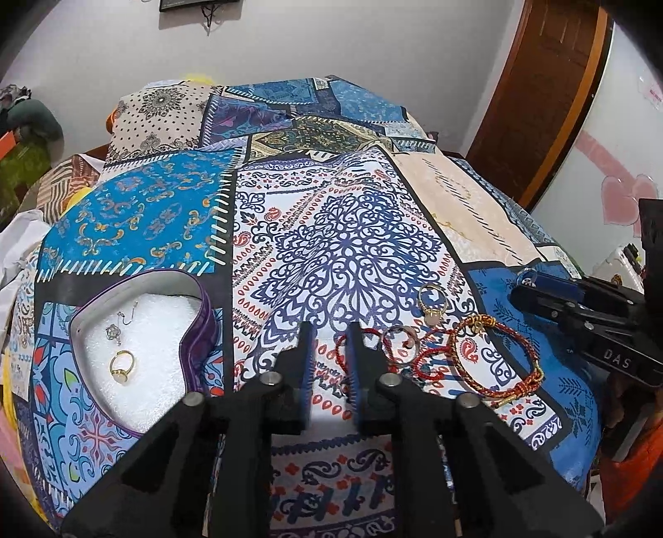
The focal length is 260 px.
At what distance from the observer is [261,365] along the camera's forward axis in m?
0.110

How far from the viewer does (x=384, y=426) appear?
0.065m

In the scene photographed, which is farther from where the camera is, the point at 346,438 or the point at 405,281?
the point at 405,281

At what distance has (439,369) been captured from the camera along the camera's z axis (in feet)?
0.374

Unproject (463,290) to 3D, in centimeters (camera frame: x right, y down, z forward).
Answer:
(8.6, 1.5, 15.1)

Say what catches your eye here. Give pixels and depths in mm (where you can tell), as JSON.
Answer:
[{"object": "red-and-gold braided bracelet", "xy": [497, 355]}, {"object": "gold ring", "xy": [122, 364]}, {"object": "brown wooden door", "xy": [538, 91]}, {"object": "small silver pendant", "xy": [113, 331]}, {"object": "plain pale wall", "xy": [331, 42]}, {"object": "pale stone", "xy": [433, 299], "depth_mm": 142}]

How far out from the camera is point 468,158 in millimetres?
1858

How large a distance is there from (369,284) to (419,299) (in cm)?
3.1

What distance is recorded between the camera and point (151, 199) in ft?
0.663

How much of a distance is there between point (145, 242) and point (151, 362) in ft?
0.396

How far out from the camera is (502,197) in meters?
0.305

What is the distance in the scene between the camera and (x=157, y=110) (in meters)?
0.353

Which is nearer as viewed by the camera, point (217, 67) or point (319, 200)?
point (319, 200)

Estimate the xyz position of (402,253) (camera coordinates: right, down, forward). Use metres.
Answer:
(0.045, -0.009, 0.160)

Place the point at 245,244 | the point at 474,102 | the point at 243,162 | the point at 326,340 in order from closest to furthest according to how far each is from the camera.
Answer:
1. the point at 326,340
2. the point at 245,244
3. the point at 243,162
4. the point at 474,102

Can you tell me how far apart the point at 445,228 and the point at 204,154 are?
13.23 inches

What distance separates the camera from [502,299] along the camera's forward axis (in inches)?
5.95

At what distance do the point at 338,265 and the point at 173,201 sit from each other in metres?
0.179
